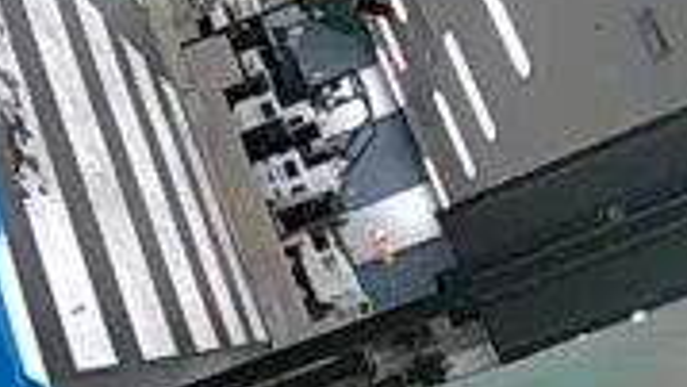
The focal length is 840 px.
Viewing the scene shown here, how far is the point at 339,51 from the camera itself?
9109mm

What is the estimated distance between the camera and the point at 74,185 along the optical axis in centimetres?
319.1

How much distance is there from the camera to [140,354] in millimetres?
3280

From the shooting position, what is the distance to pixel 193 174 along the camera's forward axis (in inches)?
244.19

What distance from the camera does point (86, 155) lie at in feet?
11.25

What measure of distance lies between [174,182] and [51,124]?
2117 mm

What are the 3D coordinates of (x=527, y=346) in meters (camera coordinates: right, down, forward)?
(0.362, 0.312, 1.768)

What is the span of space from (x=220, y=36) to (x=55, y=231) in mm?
5007

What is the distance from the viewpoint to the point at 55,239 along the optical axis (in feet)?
9.10

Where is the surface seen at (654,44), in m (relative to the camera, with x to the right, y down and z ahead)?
(1.513, -0.744, 4.500)

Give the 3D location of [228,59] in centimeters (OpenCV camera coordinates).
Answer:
(-104.9, -121.1, 748.1)

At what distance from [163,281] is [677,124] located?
2.74m

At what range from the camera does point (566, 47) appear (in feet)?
19.07

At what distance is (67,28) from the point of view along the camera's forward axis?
3.99m

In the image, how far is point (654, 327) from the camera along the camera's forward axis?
8.360 ft

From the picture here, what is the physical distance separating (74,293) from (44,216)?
0.947ft
